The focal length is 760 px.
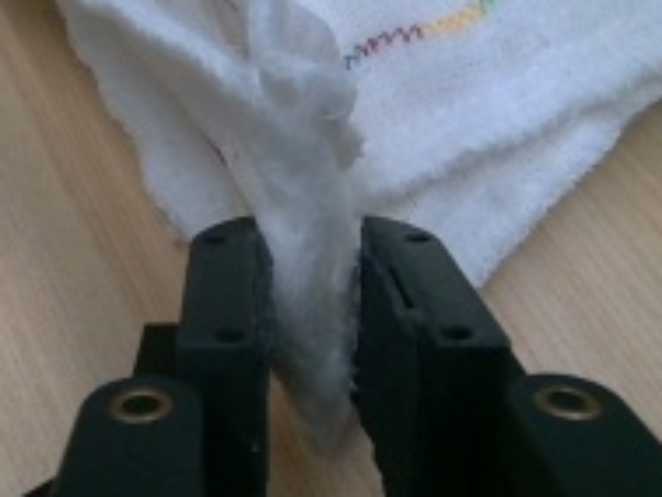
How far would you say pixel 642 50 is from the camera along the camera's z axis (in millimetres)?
145

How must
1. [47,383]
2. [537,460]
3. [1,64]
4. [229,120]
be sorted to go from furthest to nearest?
[1,64]
[47,383]
[229,120]
[537,460]

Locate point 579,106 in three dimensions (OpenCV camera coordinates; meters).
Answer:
(0.044, -0.026, 0.141)

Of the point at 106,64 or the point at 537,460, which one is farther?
the point at 106,64

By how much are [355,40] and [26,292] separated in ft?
0.240

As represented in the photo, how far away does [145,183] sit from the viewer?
5.49 inches

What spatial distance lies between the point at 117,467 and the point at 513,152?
0.099 metres

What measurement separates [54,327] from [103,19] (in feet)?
0.174

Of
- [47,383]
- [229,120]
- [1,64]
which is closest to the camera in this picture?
[229,120]

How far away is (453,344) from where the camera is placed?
0.074 m

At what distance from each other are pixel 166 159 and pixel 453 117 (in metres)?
0.050

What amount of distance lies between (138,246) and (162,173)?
1.7 centimetres

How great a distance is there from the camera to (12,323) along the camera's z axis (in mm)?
125

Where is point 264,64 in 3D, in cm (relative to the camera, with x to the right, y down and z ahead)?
(-0.8, -2.2, 8.9)

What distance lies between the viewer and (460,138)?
0.438 feet

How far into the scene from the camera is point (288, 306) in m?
0.095

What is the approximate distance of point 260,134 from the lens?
9.3cm

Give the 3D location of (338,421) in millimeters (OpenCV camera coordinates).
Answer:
(1, 22, 99)

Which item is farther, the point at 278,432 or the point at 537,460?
the point at 278,432

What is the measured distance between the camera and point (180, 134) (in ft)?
0.398

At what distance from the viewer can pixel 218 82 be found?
0.093m

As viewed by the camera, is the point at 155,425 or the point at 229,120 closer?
the point at 155,425

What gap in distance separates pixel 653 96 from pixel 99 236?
0.346 feet
